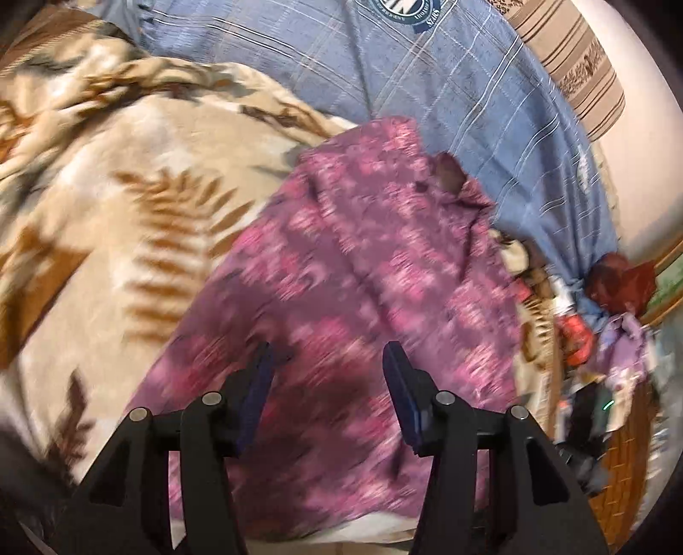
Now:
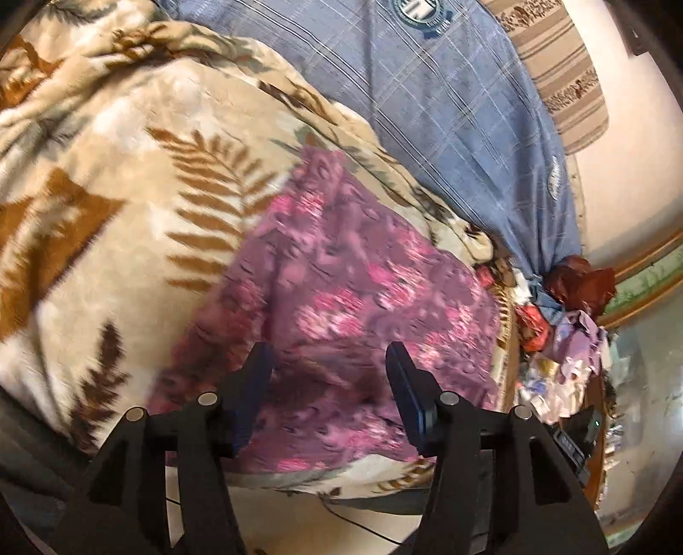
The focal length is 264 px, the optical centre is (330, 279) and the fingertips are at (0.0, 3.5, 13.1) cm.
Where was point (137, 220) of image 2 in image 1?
[99, 271]
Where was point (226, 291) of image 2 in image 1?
[184, 341]
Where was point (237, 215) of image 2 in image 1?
[200, 256]
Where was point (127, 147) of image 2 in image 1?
[91, 195]
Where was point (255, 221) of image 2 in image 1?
[219, 260]
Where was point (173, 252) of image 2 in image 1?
[130, 303]
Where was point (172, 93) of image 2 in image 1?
[133, 134]
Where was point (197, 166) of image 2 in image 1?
[160, 207]
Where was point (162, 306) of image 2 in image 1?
[119, 359]
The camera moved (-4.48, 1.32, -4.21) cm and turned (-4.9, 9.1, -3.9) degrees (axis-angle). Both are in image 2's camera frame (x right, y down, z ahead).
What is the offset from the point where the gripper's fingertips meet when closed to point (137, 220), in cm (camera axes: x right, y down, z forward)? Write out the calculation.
Match in image 1: (99, 271)
Lens distortion: too large to triangulate
Depth ≈ 14.4 cm
Right of the camera ≈ -13.5 cm
Down from the camera ≈ -4.1 cm
Offset = (right, down, depth) - fingertips = (-13.5, -4.1, 14.4) - (0.0, 3.5, 13.1) = (-13.5, -7.6, 1.3) cm
Is that point where the fingertips would close? no
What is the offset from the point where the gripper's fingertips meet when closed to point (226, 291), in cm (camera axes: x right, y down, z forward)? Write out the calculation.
Match in image 1: (184, 341)
Lens distortion: too large to triangulate
Depth ≈ 17.5 cm
Right of the camera ≈ -7.3 cm
Down from the camera ≈ 0.8 cm
Offset = (right, down, depth) - fingertips = (-7.3, 0.8, 17.5) - (0.0, 3.5, 13.1) = (-7.3, -2.7, 4.4) cm
Is that point where the fingertips would close? no
